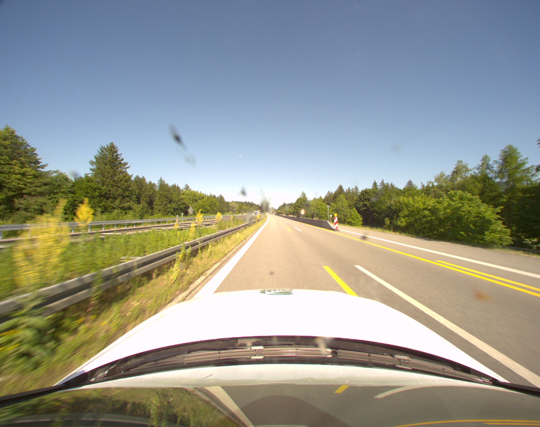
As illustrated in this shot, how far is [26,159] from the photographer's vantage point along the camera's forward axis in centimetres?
3056

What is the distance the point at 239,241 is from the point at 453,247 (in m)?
9.31

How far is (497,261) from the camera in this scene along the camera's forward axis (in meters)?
5.98

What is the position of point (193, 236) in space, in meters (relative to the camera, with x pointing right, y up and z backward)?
(-2.52, -0.76, -6.37)

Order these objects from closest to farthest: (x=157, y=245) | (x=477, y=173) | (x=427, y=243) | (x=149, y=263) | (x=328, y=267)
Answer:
(x=149, y=263)
(x=157, y=245)
(x=328, y=267)
(x=427, y=243)
(x=477, y=173)

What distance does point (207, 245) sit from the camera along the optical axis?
7.18 metres

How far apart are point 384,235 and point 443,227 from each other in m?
5.57

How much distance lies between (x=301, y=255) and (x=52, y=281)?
619 cm

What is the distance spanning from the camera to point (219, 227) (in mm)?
11424

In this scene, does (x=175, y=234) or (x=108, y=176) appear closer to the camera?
(x=175, y=234)

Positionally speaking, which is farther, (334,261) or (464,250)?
(464,250)

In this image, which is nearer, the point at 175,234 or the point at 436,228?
the point at 175,234

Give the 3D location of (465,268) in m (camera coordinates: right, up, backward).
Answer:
(4.95, -1.45, -5.23)

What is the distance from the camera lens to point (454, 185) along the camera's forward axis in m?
32.6

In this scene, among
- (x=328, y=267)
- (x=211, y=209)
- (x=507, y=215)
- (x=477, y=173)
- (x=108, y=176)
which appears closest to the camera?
(x=328, y=267)

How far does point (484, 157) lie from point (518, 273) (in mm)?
35558

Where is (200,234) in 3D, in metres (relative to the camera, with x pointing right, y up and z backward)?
(-2.54, -0.76, -7.05)

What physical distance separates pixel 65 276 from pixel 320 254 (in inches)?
257

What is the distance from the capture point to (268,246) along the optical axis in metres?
9.41

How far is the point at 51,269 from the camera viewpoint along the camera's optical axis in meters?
2.32

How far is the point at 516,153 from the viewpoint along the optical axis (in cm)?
2654

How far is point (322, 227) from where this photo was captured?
2128cm

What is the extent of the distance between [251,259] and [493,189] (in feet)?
128
